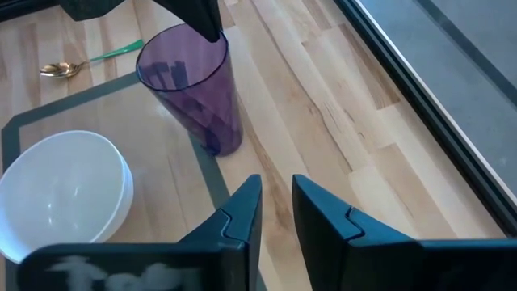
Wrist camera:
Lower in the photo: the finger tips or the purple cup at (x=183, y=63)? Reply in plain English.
The finger tips are lower in the photo.
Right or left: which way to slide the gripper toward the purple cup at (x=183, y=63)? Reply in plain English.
Relative to my fingers, the purple cup at (x=183, y=63) is on my left.
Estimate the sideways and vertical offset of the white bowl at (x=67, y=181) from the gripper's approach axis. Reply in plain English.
To center the white bowl at (x=67, y=181) on the tool axis, the gripper moves 25.8 centimetres to the left and 10.9 centimetres down.
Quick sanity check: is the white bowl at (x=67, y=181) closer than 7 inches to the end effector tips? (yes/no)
No
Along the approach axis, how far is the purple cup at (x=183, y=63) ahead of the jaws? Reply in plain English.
The approach depth from the fingertips to the purple cup at (x=183, y=63) is about 18.8 centimetres.
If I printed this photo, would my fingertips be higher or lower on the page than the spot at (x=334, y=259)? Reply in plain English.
The fingertips are higher in the photo.
